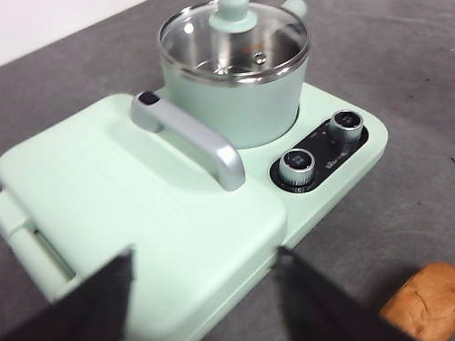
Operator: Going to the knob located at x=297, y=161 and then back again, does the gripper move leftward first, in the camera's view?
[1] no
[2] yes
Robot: [1]
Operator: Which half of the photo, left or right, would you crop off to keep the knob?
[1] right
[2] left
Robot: [2]
